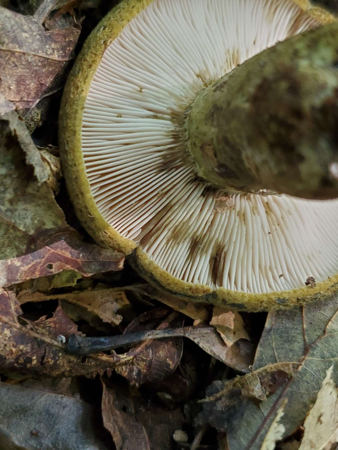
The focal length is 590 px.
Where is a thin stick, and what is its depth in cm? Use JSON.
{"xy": [120, 340], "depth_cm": 18.8}
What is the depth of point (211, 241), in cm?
19.3
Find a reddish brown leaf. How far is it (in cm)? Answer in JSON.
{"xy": [89, 301], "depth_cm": 19.6}
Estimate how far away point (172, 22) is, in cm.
17.6
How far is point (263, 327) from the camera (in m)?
0.206
